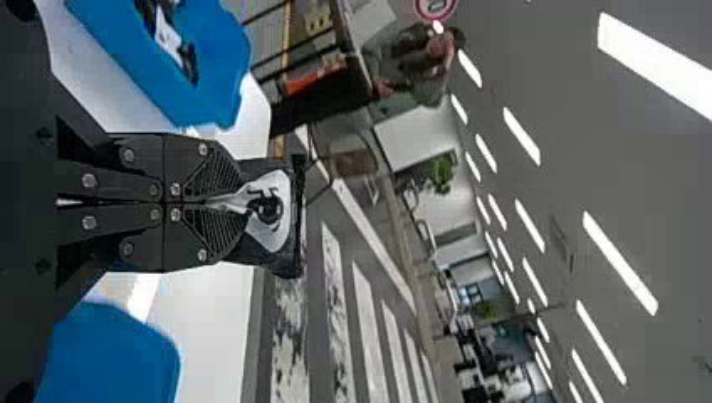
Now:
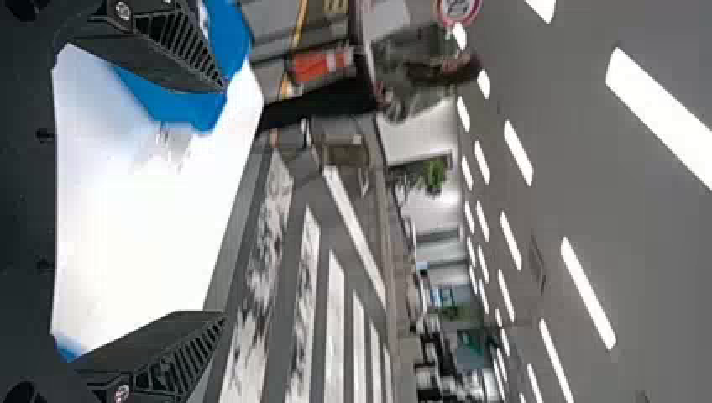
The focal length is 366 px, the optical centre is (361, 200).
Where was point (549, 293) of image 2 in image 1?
[579, 270]
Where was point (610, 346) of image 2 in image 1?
[653, 311]
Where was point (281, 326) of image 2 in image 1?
[317, 342]
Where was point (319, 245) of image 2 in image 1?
[341, 258]
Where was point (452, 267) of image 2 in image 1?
[475, 263]
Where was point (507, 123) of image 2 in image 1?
[505, 109]
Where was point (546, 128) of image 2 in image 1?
[545, 106]
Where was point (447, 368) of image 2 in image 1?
[488, 366]
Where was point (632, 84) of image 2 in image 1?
[625, 45]
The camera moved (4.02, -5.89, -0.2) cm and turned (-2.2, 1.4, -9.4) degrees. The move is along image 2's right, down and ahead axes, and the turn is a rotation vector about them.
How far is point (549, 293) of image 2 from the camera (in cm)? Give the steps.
Match in image 1: (579, 270)
Lens distortion: small
Without the rotation = (579, 270) rotated by (2.2, -1.4, 9.4) degrees = (553, 288)
Disparity in y = 288 - 293 = -5 px, too small to triangulate
Depth ~ 503.6 cm
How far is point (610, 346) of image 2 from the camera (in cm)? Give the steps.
Match in image 1: (653, 311)
Lens distortion: small
Without the rotation = (653, 311) rotated by (2.2, -1.4, 9.4) degrees = (615, 338)
Disparity in y = 338 - 346 = -8 px, too small to triangulate
Depth ~ 370.8 cm
